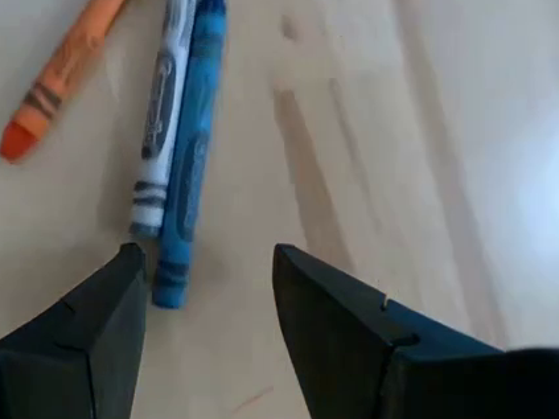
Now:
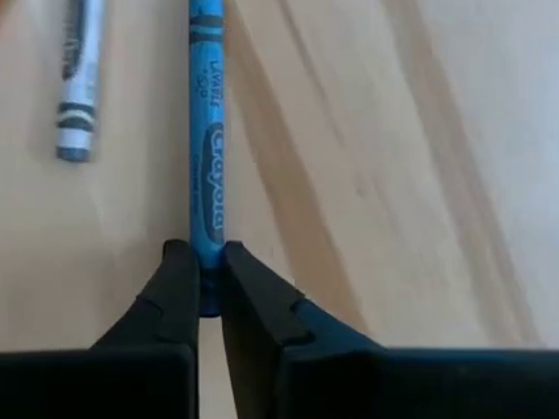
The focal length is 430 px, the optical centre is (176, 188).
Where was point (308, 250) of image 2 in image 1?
hidden
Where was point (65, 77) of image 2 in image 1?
[145, 157]
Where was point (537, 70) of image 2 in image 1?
[533, 179]
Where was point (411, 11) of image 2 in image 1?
[441, 121]
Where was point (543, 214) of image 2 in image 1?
[535, 301]
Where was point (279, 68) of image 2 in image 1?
[332, 160]
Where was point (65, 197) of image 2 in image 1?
hidden
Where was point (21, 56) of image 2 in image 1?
[97, 127]
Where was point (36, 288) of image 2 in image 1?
hidden
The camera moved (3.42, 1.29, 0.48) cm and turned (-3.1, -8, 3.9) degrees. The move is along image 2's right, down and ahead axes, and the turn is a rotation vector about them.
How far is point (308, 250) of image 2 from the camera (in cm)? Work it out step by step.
In image 1: hidden, so can't triangulate
Depth by eye ≈ 11.2 cm
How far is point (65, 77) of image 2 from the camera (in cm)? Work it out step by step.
In image 1: (145, 157)
Lens distortion: small
Without the rotation = (145, 157) rotated by (3.1, 8, -3.9) degrees = (202, 134)
Shift in x = 202 - 65 = 137 px
Pixels from centre = 202 - 176 = 26 px
Depth = (focal length * move right - pixels from centre * move ahead) / shift = (430 * 3.42 - 26 * 0.48) / 137 = (1470.6 - 12.48) / 137 = 1458.12 / 137 = 10.6 cm
